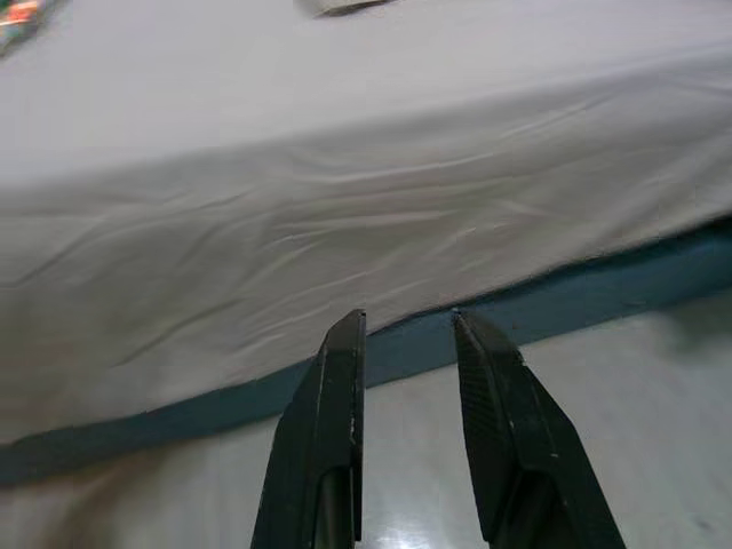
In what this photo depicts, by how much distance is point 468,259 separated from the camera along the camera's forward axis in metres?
0.409

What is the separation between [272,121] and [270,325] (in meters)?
0.179

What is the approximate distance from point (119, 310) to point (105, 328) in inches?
0.89

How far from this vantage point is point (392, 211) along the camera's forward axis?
13.27 inches

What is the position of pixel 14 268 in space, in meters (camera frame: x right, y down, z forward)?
(-0.212, -0.001, 0.277)

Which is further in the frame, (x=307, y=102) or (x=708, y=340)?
(x=708, y=340)

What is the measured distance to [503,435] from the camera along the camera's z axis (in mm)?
72

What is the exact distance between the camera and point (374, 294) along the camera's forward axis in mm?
407

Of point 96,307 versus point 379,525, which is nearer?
point 96,307

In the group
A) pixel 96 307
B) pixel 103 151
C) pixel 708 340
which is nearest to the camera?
pixel 103 151

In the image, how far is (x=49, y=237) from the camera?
272 millimetres

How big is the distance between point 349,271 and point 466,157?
0.125 meters

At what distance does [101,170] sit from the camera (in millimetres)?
265

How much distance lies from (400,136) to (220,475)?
502 millimetres

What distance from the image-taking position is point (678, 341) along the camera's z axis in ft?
2.527

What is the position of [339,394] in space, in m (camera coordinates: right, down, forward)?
(-0.005, 0.020, 0.077)

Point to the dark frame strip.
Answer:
(641, 292)

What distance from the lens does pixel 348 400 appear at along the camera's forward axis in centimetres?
7.5
